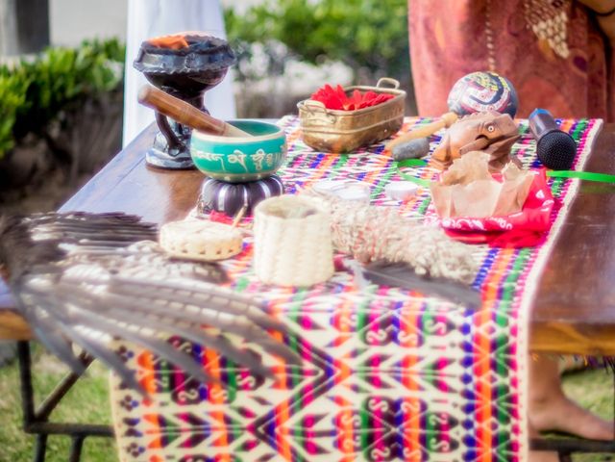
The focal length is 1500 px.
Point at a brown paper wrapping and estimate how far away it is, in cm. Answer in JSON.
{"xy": [479, 189], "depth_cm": 176.9}
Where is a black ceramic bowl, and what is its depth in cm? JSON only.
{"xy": [186, 65], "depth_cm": 200.0}
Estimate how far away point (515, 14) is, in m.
2.54
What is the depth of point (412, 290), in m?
1.63
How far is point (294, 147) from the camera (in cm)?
214.9
